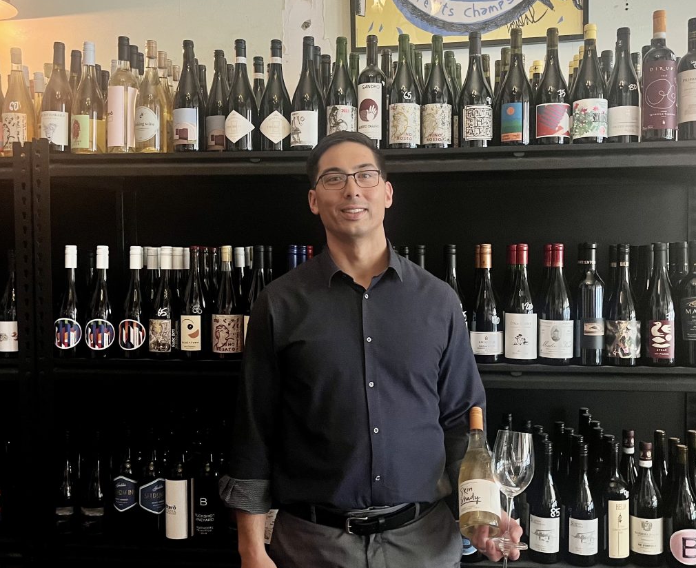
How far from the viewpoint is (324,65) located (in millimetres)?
1916

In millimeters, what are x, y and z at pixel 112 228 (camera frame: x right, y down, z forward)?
(-785, -185, 2112)

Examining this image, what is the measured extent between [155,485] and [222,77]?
1.22m

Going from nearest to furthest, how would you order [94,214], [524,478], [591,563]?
[524,478] → [591,563] → [94,214]

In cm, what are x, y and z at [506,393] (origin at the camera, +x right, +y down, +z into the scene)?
(50, 34, 205)

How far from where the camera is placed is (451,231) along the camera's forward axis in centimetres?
205

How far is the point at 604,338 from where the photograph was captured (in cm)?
170

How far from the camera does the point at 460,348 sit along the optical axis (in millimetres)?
1519

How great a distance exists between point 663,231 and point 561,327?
0.59m

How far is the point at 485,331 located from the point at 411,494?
516 mm

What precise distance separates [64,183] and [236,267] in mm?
551

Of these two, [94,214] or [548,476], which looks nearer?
[548,476]

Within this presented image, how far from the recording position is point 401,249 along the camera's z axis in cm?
187

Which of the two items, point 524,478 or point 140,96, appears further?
point 140,96

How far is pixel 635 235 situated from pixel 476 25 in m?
0.85

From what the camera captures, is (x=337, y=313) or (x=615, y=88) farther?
(x=615, y=88)

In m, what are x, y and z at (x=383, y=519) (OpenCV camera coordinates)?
(0.08, 0.51, 1.41)

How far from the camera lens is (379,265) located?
60.1 inches

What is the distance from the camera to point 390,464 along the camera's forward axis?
142cm

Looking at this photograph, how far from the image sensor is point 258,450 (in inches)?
57.1

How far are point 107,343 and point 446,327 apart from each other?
3.14 feet

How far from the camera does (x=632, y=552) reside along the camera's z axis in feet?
5.60

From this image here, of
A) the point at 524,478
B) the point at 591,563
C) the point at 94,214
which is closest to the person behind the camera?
the point at 524,478
